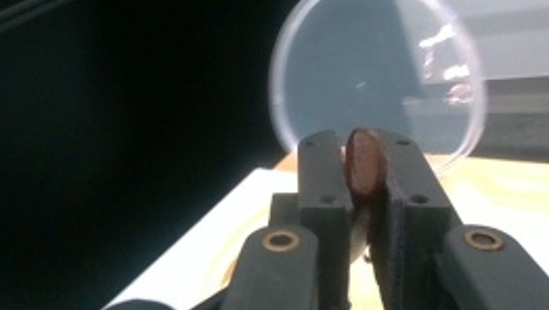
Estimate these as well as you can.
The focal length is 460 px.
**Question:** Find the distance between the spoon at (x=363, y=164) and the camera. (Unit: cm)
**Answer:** 9.4

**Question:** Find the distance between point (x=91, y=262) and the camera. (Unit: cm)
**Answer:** 119.7

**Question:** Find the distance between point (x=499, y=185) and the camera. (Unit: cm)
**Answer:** 48.9

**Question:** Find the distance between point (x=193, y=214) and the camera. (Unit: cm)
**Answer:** 135.6

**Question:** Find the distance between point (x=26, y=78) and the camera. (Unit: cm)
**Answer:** 108.1

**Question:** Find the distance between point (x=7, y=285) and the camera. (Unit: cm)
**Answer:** 109.5

